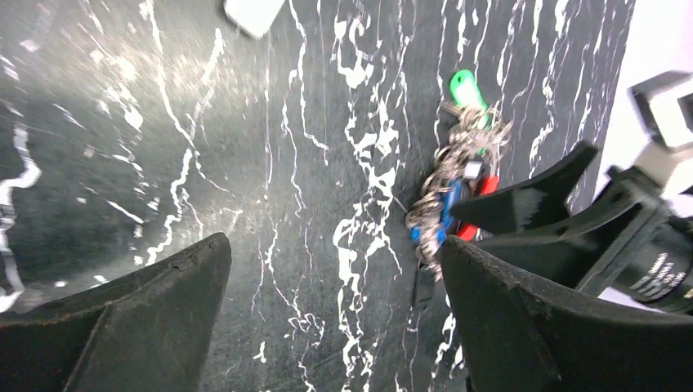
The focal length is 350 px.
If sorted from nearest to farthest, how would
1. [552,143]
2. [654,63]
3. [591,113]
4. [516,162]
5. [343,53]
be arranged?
[343,53] → [516,162] → [552,143] → [591,113] → [654,63]

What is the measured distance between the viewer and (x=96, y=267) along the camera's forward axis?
0.542ft

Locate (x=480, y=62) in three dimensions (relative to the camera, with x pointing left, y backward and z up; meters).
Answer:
(-0.125, -0.314, 0.123)

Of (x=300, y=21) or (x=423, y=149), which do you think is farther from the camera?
(x=423, y=149)

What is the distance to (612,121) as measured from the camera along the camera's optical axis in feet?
1.84

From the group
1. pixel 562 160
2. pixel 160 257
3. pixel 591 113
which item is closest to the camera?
pixel 160 257

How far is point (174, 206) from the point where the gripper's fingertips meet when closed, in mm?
90

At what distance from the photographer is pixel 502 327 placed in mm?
93

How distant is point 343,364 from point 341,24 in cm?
25.3

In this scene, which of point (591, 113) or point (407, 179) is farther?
point (591, 113)

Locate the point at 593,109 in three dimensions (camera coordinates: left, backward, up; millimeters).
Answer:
(-365, -503, 129)

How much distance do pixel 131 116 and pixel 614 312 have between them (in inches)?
7.33

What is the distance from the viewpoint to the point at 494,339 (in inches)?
3.86

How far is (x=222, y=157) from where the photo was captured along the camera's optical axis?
0.628 feet

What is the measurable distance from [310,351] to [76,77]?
21.9 centimetres

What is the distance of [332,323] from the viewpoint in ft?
0.88

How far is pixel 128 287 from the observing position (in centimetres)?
8.7

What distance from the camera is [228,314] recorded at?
214 mm

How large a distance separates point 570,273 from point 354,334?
0.16 meters

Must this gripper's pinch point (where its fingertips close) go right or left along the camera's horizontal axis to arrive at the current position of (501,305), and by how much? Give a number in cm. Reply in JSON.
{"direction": "right", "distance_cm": 4.5}

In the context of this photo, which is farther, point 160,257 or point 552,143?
point 552,143

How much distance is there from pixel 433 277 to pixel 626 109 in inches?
19.79

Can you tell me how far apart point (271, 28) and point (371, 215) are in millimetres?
145

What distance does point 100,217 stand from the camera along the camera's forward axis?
6.39 inches

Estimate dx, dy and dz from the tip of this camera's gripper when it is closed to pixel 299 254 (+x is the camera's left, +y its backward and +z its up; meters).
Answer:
(0.025, -0.087, -0.019)

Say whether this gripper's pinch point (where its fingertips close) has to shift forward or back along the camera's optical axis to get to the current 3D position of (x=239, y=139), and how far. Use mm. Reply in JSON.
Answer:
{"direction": "forward", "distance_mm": 45}

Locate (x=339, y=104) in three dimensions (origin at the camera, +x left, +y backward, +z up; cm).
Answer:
(0.0, -23.1, 6.2)
